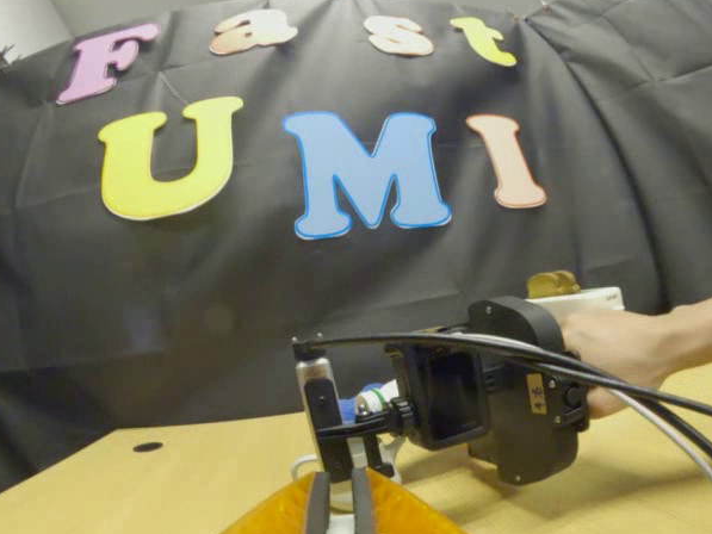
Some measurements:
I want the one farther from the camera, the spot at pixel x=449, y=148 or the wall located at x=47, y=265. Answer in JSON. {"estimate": "spot at pixel x=449, y=148"}
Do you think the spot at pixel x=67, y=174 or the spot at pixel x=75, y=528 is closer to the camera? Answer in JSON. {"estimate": "spot at pixel x=75, y=528"}
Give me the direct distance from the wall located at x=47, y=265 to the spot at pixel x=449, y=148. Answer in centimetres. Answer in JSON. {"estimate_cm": 99.0}
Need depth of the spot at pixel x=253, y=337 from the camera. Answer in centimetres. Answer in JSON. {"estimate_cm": 74.3}
